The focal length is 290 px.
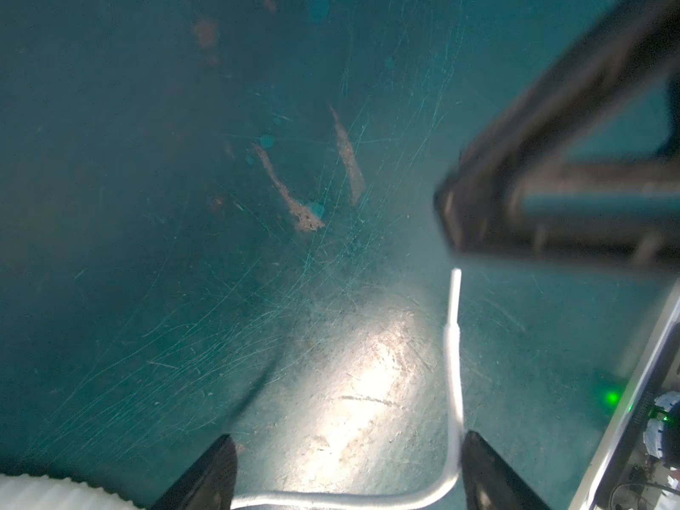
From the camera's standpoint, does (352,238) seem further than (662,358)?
No

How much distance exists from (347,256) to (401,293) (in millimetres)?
46

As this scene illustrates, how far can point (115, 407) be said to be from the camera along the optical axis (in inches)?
5.86

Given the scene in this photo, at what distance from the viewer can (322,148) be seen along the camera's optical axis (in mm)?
181

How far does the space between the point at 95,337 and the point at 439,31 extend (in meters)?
0.273

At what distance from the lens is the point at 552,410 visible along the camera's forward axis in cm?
23.1

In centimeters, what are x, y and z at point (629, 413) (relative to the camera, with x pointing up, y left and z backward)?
(-14.3, -28.1, -25.7)

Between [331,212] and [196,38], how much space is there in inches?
4.41

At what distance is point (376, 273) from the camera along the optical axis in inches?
7.46

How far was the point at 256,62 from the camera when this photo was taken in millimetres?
172

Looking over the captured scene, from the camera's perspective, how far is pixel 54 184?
0.477 feet

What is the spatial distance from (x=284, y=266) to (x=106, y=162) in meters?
0.101

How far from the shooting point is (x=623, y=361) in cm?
25.6

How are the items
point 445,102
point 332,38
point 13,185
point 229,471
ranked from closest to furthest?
point 229,471 < point 13,185 < point 332,38 < point 445,102

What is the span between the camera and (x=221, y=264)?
6.46 inches

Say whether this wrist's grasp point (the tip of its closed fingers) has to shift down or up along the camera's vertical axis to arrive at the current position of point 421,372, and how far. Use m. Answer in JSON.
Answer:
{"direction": "down", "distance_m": 0.021}

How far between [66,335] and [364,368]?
0.162 m

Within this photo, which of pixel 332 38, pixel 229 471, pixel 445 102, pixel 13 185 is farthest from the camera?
pixel 445 102

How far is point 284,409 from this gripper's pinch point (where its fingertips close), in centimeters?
9.5

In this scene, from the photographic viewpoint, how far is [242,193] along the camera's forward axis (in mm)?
168

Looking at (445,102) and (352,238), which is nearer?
(352,238)

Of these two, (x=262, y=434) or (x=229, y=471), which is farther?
(x=262, y=434)

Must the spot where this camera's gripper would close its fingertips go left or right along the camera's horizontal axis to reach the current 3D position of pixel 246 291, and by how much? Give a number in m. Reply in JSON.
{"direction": "left", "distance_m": 0.056}

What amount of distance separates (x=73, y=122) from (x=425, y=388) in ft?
0.817

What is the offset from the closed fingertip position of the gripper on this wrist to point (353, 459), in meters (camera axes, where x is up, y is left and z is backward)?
(-0.071, -0.007, -0.092)

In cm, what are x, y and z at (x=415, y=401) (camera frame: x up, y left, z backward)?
(-9.8, -5.4, -19.6)

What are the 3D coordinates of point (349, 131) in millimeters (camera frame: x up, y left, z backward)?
(72, -6, -186)
